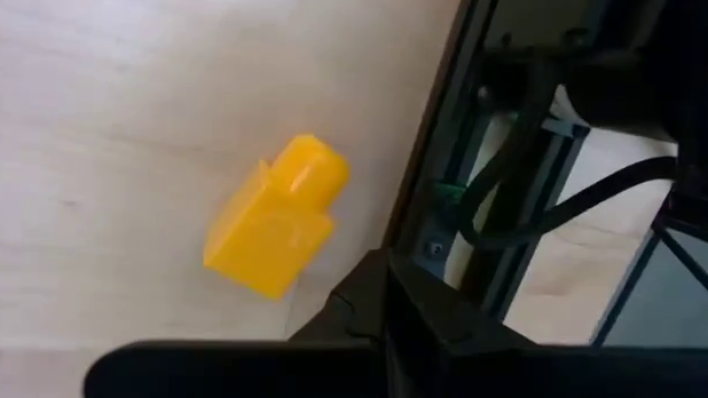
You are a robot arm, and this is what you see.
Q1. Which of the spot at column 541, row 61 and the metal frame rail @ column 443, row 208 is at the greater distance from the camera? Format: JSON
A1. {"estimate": "metal frame rail @ column 443, row 208"}

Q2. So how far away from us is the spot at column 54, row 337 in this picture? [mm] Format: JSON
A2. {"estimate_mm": 148}

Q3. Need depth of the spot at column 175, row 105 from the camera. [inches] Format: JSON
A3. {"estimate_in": 5.2}

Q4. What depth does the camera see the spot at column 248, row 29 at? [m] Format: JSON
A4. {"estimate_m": 0.129}

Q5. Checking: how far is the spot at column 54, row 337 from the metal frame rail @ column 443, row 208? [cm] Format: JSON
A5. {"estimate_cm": 16.7}

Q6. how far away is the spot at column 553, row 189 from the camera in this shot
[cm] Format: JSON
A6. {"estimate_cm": 17.7}

